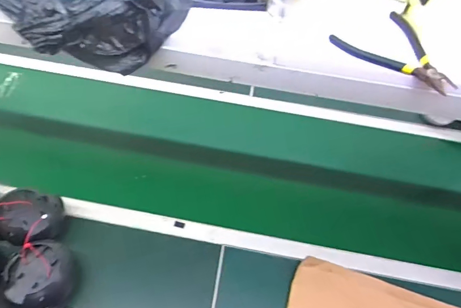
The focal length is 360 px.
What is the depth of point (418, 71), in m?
0.45
